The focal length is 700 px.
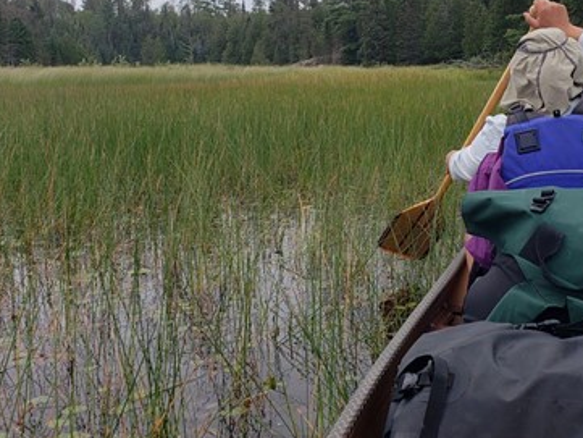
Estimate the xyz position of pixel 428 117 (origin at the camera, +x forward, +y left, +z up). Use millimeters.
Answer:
(7526, -1506, 1117)

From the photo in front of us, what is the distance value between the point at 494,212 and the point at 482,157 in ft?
2.96

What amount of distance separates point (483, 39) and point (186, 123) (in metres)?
38.9

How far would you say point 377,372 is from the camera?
6.35 feet

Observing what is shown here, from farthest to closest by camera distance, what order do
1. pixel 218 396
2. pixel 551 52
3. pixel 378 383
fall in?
pixel 218 396 → pixel 551 52 → pixel 378 383

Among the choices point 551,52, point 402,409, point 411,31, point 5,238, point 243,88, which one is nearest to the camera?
point 402,409

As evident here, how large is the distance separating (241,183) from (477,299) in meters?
3.63

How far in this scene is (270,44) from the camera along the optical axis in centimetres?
6607

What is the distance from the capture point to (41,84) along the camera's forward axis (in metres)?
16.2

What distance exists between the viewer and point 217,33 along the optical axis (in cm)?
7932

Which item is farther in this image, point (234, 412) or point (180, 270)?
point (180, 270)

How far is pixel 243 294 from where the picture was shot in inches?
139

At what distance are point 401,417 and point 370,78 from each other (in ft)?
46.1

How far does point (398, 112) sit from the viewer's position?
806 centimetres

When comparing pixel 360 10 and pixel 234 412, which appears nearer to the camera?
pixel 234 412

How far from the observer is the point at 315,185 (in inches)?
212

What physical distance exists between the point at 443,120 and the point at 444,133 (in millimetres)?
647

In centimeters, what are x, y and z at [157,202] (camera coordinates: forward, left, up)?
(490, 91, 12)

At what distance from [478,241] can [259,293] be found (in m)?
1.49

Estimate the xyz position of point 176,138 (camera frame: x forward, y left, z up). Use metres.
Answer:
(6.73, 1.07, 0.77)

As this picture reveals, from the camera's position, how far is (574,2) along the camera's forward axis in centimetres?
3451

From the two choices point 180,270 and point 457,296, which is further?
point 180,270

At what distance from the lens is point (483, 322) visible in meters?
1.65
